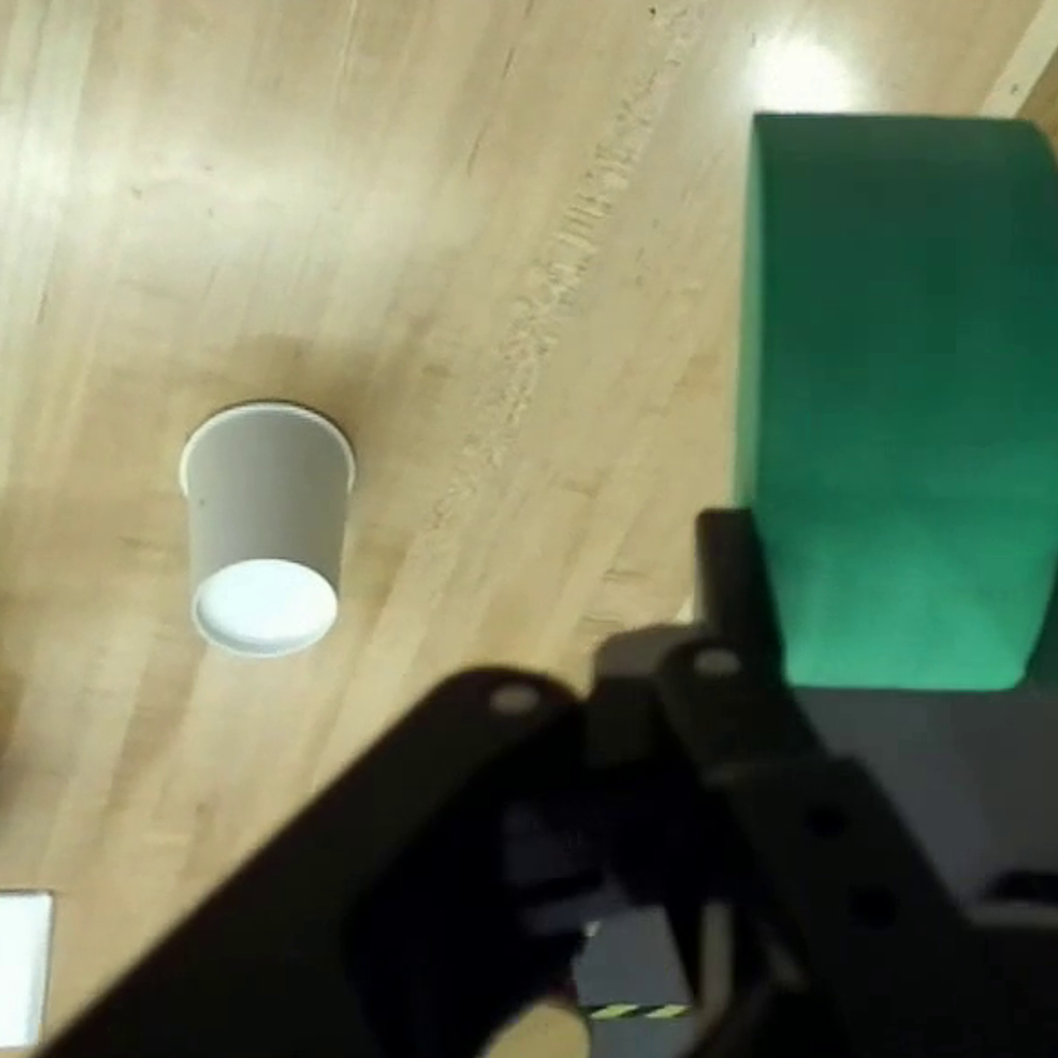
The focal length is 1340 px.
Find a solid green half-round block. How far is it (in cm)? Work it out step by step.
Position in the image: (911, 266)
Endpoints: (898, 687), (919, 119)
Size in the image = √((919 − 898)² + (687 − 119)²) = 568 px
Actual size ≈ 7.5 cm
Distance = focal length × actual size / size in the image = 1340 × 7.5 / 568 = 17.7 cm
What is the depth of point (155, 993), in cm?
8.4
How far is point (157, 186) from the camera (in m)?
0.540
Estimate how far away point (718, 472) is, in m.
0.713
